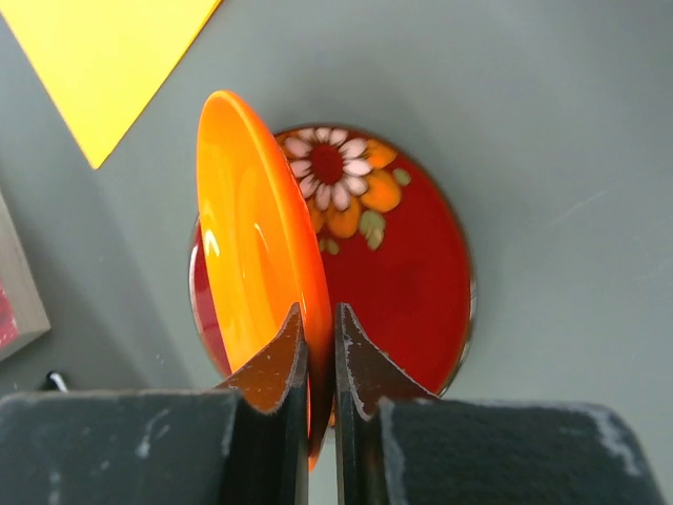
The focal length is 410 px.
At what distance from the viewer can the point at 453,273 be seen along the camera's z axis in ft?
0.598

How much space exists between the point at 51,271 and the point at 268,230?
233 millimetres

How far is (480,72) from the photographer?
183mm

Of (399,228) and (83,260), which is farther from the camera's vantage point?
(83,260)

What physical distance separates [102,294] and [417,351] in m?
0.236

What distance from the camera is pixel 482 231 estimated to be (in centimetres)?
18.8

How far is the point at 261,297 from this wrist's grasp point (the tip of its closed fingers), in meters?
0.065

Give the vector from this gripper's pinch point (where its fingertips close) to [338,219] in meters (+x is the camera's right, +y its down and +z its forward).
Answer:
(0.005, -0.038, 0.055)

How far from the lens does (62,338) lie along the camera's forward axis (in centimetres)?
32.3

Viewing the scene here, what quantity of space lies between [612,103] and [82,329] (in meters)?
0.359

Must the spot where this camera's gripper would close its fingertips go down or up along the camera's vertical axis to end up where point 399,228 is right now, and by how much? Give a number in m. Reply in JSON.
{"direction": "up", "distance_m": 0.033}

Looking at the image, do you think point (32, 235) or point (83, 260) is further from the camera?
point (32, 235)

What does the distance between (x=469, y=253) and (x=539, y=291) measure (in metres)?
0.035

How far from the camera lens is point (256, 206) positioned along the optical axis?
7.84 inches

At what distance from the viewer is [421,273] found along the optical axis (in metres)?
0.188

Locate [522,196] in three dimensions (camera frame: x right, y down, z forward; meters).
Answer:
(0.081, -0.026, 0.180)

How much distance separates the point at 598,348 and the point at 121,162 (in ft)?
0.977

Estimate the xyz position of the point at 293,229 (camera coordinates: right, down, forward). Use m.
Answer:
(-0.012, -0.007, 0.116)

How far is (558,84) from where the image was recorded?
0.560 feet

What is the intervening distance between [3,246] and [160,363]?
172 mm

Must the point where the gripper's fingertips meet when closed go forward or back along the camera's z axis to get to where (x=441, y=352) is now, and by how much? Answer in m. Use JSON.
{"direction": "forward", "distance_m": 0.038}

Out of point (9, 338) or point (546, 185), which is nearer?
point (546, 185)

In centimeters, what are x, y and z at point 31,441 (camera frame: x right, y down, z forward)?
(-2.4, 1.4, 3.2)

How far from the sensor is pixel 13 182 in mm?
333

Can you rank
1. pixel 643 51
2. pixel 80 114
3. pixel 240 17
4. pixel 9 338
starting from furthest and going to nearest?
pixel 9 338
pixel 80 114
pixel 240 17
pixel 643 51

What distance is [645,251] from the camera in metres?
0.163

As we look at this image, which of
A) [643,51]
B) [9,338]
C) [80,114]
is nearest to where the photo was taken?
[643,51]
